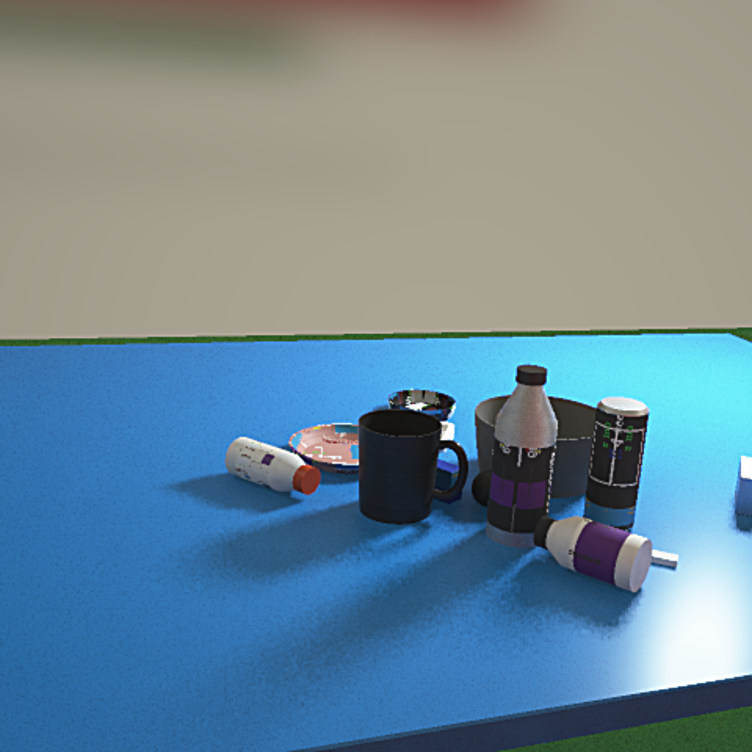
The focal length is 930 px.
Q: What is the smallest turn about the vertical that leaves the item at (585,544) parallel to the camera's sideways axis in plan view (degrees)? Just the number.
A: 39
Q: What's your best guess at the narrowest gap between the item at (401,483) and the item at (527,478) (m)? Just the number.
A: 0.028
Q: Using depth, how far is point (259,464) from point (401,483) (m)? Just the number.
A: 0.168
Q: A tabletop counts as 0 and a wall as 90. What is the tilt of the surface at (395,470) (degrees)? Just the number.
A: 87
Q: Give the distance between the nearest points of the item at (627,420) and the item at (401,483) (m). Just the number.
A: 0.127
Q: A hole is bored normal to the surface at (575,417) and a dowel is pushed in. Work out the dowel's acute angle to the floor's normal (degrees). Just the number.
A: 83
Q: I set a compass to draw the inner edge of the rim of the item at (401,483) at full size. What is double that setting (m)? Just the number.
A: 0.084
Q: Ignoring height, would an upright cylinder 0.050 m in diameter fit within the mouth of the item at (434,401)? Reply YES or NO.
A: YES.
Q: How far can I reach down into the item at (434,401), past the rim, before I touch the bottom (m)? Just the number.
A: 0.017
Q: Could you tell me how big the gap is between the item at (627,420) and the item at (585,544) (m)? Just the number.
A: 0.063
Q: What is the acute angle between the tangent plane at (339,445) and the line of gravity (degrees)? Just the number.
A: 88
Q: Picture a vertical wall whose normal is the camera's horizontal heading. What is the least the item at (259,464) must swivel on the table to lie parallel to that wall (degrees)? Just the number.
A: 37
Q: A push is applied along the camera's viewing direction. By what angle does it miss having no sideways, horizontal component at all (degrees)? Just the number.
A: 74
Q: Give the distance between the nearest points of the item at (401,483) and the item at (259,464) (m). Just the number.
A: 0.045
